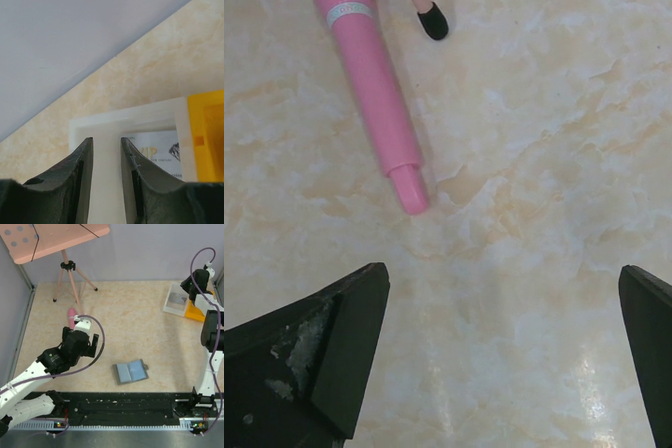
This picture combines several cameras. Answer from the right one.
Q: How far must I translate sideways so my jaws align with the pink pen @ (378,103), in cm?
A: left 9.6
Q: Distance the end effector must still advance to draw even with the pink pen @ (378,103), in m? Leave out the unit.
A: 0.194
